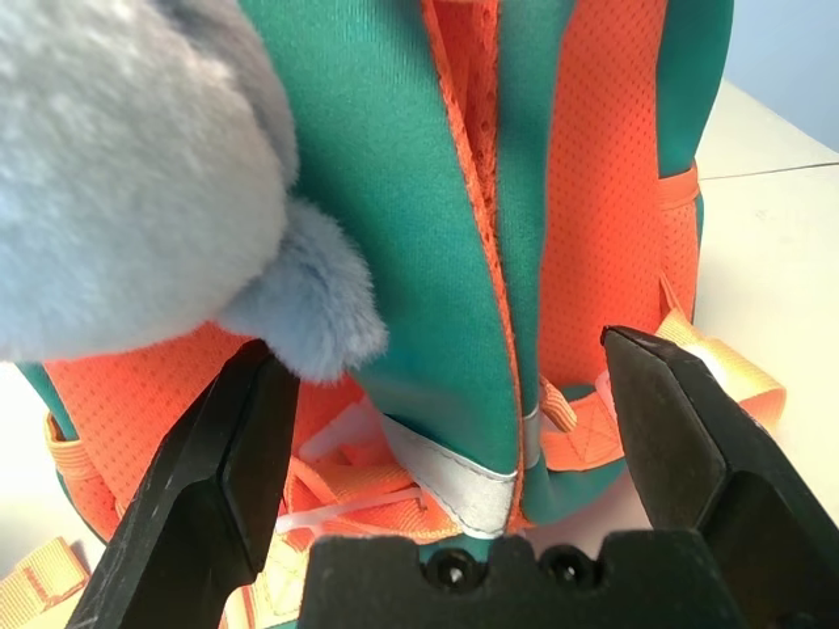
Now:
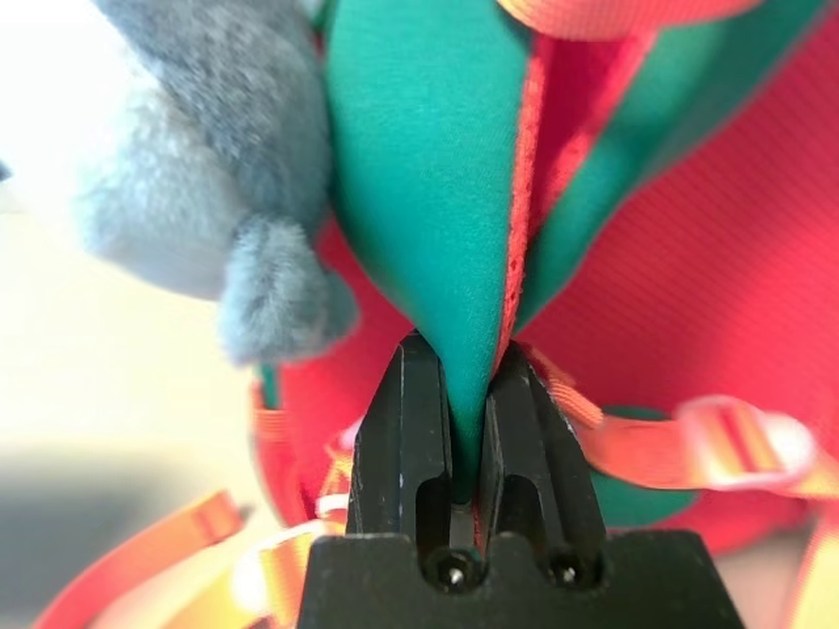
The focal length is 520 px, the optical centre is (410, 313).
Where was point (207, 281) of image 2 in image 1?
moved
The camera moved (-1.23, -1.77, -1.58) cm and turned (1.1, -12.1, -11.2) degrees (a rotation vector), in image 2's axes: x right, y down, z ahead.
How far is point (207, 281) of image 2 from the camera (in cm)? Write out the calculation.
In image 1: it moved, so can't triangulate
Depth: about 9.4 cm
